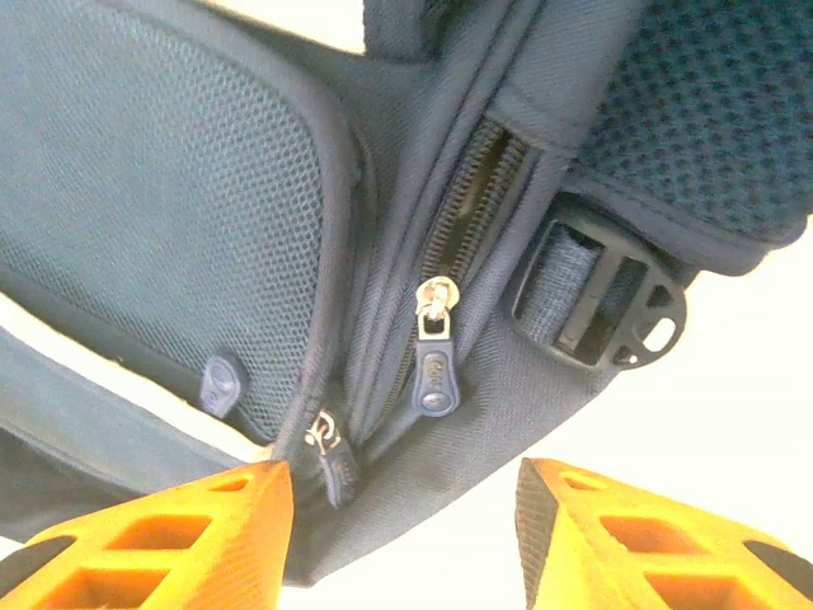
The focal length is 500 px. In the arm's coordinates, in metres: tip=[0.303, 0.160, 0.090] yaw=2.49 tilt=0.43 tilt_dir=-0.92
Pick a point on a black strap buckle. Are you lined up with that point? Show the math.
Black strap buckle: at (604, 305)
Where the gripper would land: (467, 391)
Error right in the picture ≈ 0.029 m
Error up in the picture ≈ 0.026 m
Picture right, in the arm's axes = (cos(yaw), sin(yaw)) = (cos(2.49), sin(2.49)) = (-0.795, 0.606)
Picture up, in the arm's axes = (-sin(yaw), cos(yaw)) = (-0.606, -0.795)
Move = error right * picture right + error up * picture up = 0.029 * (-0.795, 0.606) + 0.026 * (-0.606, -0.795) = (-0.039, -0.003) m
Target = tip + move = (0.303, 0.160) + (-0.039, -0.003) = (0.264, 0.157) m
Length of the move = sqrt((-0.039)^2 + (-0.003)^2) = 0.039 m
Lined up (within 0.02 m)? 0.039 >= 0.02, so no
